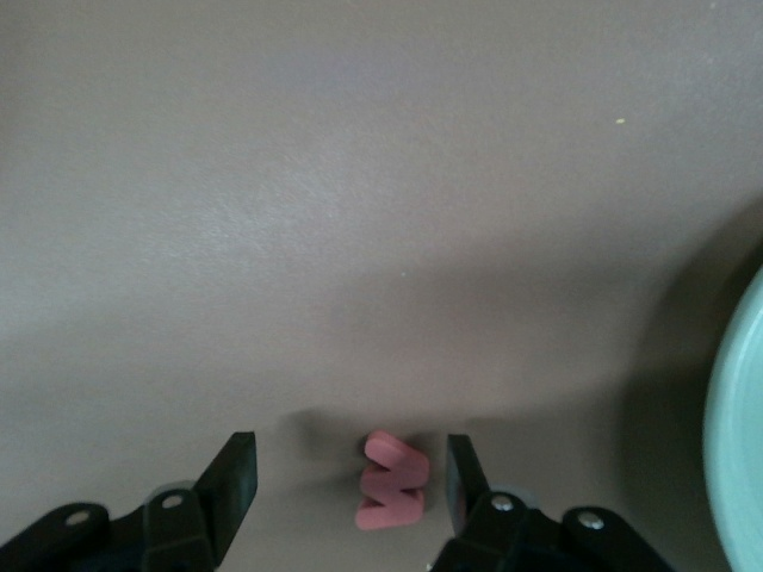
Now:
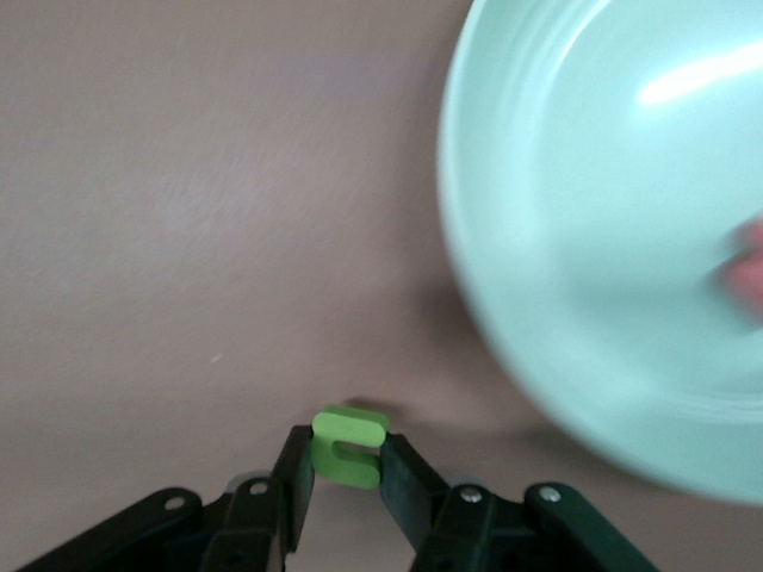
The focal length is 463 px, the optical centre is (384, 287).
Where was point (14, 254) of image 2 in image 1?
hidden
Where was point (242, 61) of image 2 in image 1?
[464, 297]
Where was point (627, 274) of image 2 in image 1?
out of view
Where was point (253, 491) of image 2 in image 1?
on the gripper
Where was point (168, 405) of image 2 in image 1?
out of view
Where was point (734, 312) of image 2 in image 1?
out of view
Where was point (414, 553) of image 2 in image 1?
on the gripper
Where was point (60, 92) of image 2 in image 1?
[276, 315]
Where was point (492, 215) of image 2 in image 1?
[736, 480]
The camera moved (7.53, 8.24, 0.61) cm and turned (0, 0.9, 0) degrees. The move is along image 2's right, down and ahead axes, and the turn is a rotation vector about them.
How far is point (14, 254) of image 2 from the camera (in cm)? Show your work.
In image 1: hidden, so can't triangulate
Depth by eye ≈ 17.5 cm
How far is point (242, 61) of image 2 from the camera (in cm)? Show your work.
In image 1: (464, 297)
Lens distortion: small
With the camera's turn undone = (464, 297) rotated by (0, -0.9, 0) degrees = (457, 297)
Shift in y = 297 - 61 = 236 px
Pixels from centre = 297 - 287 = 10 px
Depth = (focal length * move down - pixels from centre * move ahead) / shift = (463 * 8.24 - 10 * 0.61) / 236 = (3815.12 - 6.1) / 236 = 3809.02 / 236 = 16.1 cm
